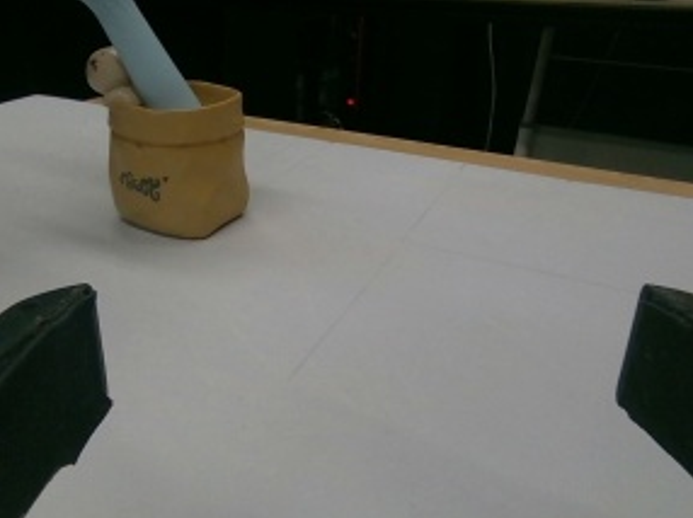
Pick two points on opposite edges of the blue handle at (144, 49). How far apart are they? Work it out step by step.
Physical size ~ 2.2 cm
Opposite edges: (123, 63), (158, 40)
Apparent size = sqrt((158 - 123)**2 + (63 - 40)**2) = 42 px
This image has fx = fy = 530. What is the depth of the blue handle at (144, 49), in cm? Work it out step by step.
Distance from the camera = focal length * physical size / apparent size = 530 * 2.2 / 42 = 27.8 cm
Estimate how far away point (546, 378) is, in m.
0.212
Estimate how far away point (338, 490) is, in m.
0.169
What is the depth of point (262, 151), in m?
0.451
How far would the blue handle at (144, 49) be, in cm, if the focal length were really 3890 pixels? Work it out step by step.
Distance from the camera = focal length * physical size / apparent size = 3890 * 2.2 / 42 = 203.8 cm
